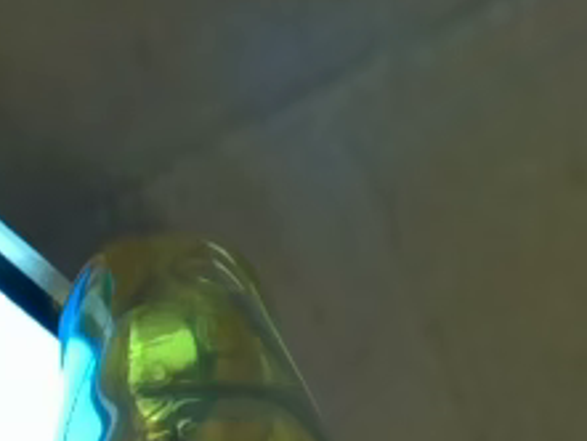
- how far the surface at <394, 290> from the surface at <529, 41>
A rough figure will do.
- About 3 in apart.
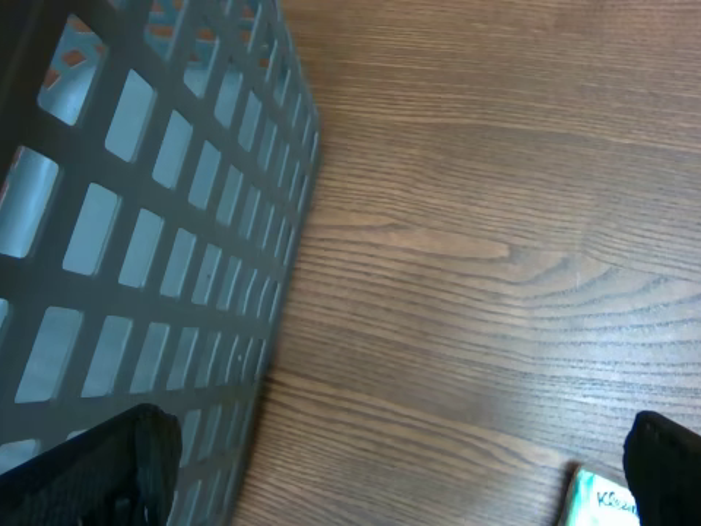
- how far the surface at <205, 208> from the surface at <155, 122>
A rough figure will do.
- About 2 in apart.
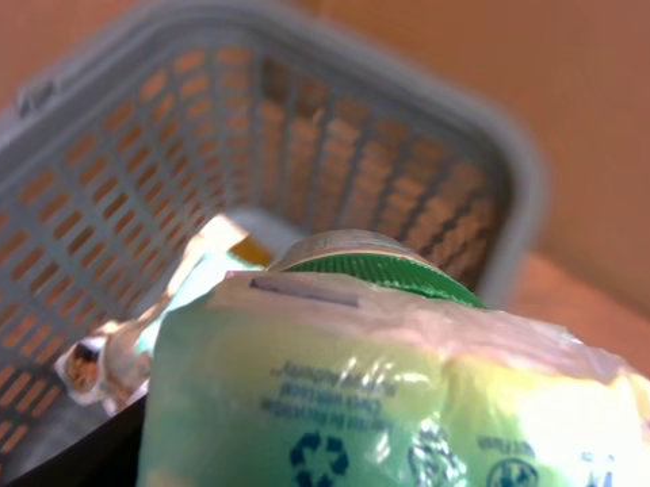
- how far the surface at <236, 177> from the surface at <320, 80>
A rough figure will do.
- About 7 in apart.
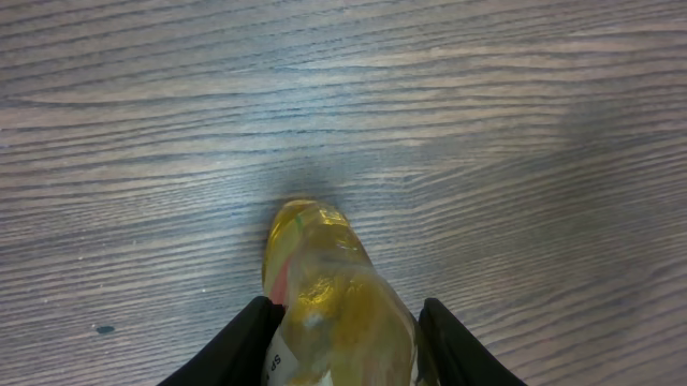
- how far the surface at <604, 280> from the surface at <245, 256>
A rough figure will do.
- About 9 in apart.
